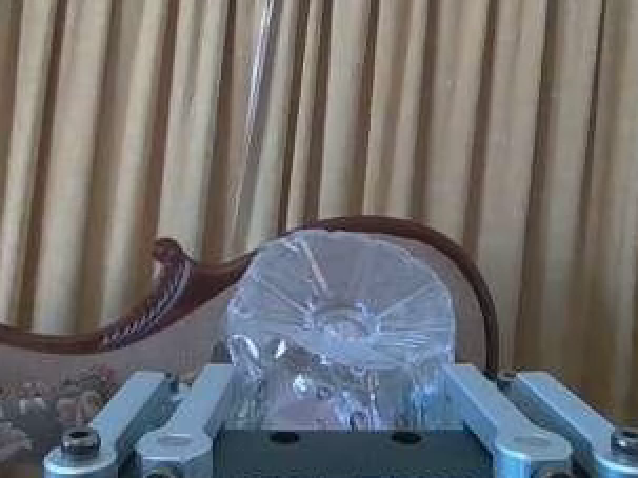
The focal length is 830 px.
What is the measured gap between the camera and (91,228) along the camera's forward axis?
2518 millimetres

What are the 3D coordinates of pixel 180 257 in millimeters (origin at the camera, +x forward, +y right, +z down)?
(2007, -339, 44)

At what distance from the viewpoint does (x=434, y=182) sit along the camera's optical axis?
2596 mm

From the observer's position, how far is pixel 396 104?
2.581 meters

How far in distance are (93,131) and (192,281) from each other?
74.4 cm

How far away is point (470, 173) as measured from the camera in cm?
260.0

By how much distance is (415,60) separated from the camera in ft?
8.426

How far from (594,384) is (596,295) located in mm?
269

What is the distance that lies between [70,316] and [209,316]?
0.734 meters

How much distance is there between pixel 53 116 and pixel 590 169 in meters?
1.691

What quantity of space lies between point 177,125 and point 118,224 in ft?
1.161

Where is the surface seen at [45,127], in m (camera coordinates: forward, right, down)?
(2.506, -0.850, -0.347)

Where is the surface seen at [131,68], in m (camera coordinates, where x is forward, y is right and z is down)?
(2.500, -0.581, -0.529)

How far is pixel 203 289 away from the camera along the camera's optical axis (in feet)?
6.624

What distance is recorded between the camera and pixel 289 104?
8.318ft

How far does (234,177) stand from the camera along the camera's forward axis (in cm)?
252.0

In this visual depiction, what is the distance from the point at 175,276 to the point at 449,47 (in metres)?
1.177

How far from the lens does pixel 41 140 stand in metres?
2.500
